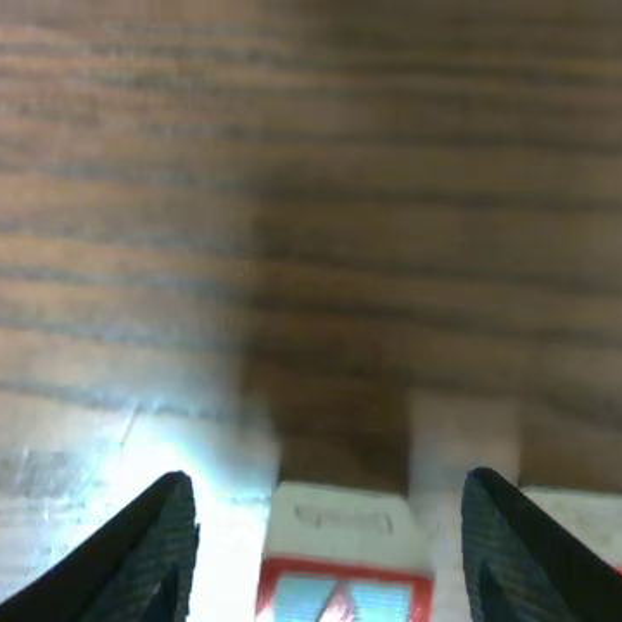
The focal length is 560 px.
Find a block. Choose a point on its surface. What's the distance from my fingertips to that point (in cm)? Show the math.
Where the fingertips would meet: at (320, 514), depth ~ 9.5 cm
Block: at (348, 571), depth ~ 9.2 cm
Ahead = object depth - fingertip depth = 9.2 - 9.5 = -0.3 cm
Right of the fingertips ~ 0.5 cm
Down from the fingertips ~ 0.8 cm
Total distance = sqrt(ahead**2 + right**2 + down**2) = sqrt((-0.3)**2 + 0.5**2 + 0.8**2) = 1.0 cm
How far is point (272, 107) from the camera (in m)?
0.116
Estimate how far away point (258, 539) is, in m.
0.123
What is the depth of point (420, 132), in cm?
11.7
